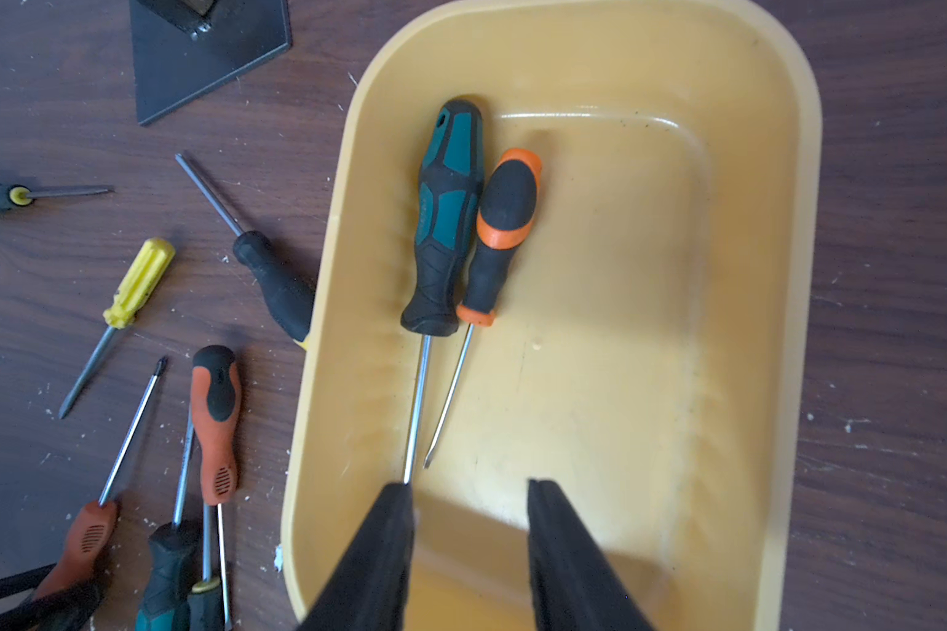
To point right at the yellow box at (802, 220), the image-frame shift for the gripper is up.
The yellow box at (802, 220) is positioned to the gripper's right.
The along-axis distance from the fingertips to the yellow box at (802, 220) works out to 5.4 cm.
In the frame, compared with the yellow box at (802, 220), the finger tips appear lower.
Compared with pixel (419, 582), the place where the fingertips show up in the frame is higher.
